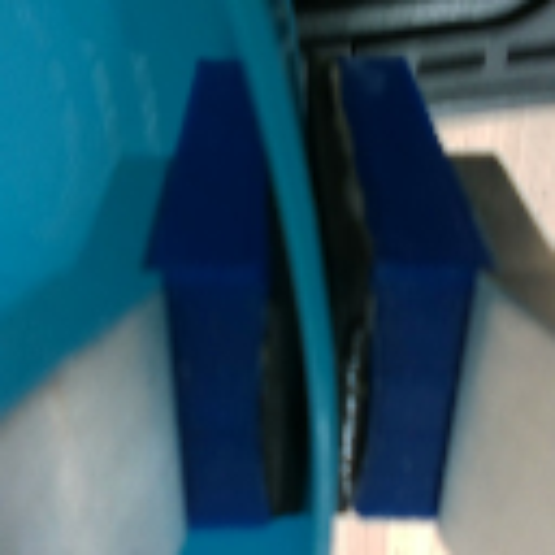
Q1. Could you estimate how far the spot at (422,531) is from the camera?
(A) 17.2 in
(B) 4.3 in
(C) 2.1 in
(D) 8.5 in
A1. (A)

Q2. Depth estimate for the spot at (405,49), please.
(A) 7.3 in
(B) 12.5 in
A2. (B)

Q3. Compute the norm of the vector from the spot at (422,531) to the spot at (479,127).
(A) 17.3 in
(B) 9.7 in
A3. (B)

